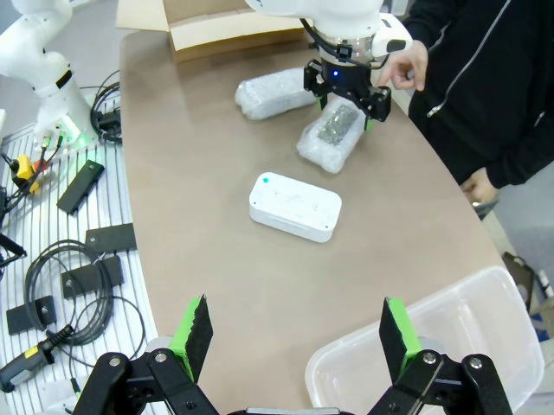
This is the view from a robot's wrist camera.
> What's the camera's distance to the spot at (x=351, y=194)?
53.2 cm.
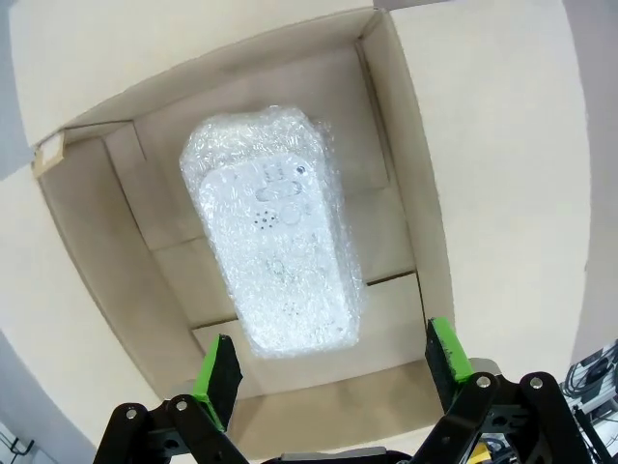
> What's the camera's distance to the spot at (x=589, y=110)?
26.4 cm.
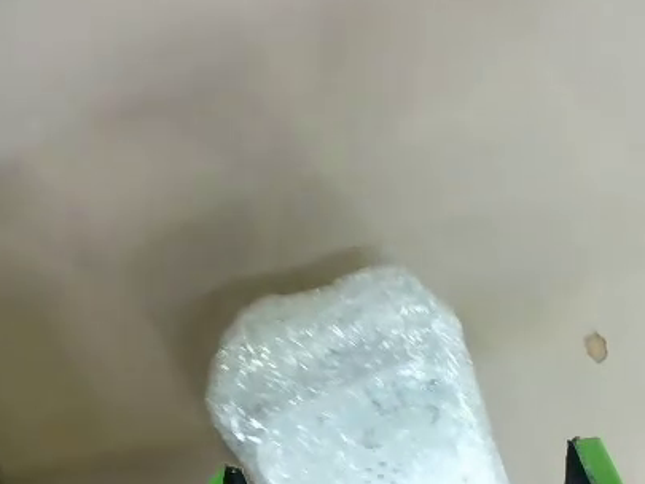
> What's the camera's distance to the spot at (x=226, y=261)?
21.0 cm.
